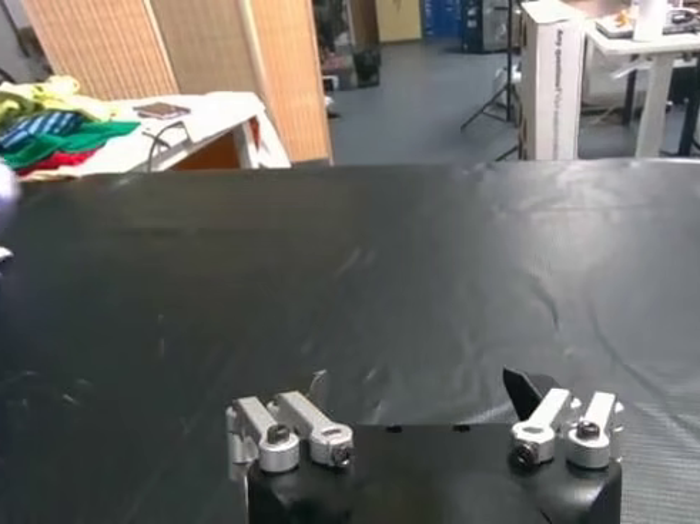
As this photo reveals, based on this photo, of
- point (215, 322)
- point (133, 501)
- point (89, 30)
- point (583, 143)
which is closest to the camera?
point (133, 501)

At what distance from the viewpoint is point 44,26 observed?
217.1cm

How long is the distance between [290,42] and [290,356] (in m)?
2.44

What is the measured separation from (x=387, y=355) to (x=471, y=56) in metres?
5.82

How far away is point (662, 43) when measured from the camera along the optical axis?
108.5cm

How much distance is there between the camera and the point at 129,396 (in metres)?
0.35

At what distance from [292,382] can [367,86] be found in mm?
4979

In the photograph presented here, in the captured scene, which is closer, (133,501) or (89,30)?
(133,501)

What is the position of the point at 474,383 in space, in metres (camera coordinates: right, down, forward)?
(0.083, 0.081, 0.304)

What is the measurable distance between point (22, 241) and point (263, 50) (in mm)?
2022

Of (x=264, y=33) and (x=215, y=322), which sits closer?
(x=215, y=322)

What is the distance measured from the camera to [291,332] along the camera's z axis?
1.265ft

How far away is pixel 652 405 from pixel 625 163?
385mm

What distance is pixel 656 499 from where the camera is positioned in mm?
218

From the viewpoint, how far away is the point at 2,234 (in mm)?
679

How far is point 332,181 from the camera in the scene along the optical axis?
64.8 cm

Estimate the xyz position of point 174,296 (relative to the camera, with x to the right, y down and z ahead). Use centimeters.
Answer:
(-16.6, 3.4, 46.5)

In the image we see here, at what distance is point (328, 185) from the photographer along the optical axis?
2.088 ft

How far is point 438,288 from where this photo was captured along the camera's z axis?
40.2 centimetres

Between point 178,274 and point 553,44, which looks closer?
point 178,274

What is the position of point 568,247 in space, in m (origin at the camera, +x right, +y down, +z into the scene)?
(0.204, -0.014, 0.421)

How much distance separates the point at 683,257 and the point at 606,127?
117.71 inches

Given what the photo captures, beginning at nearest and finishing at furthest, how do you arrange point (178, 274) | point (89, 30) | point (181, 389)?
point (181, 389) < point (178, 274) < point (89, 30)
